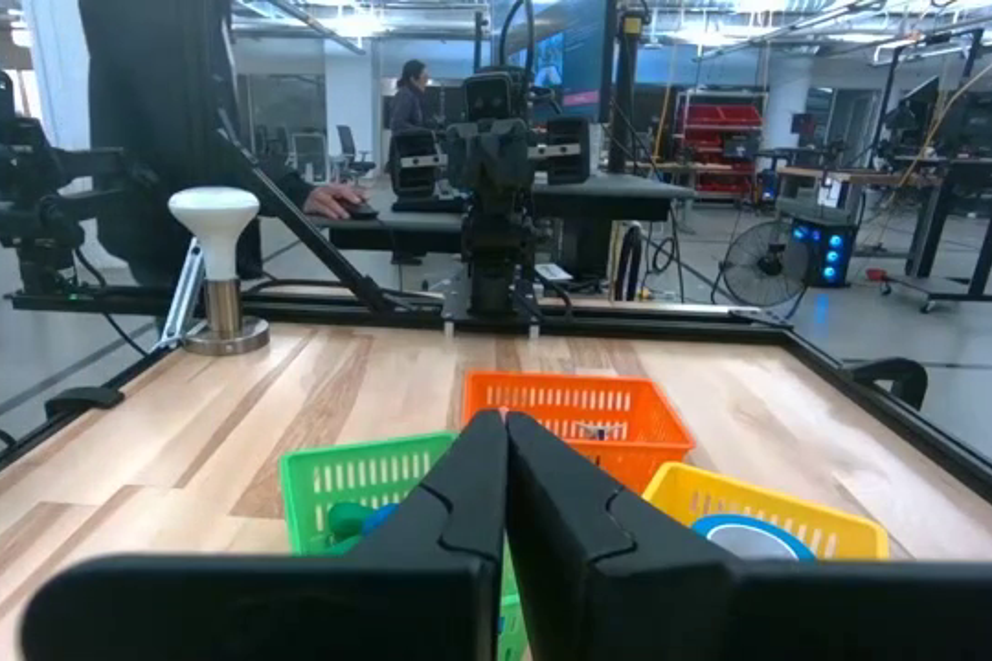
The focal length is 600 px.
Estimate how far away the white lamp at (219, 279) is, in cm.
65.1
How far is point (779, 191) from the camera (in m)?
3.91
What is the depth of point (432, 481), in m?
0.07
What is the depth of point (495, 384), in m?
0.49
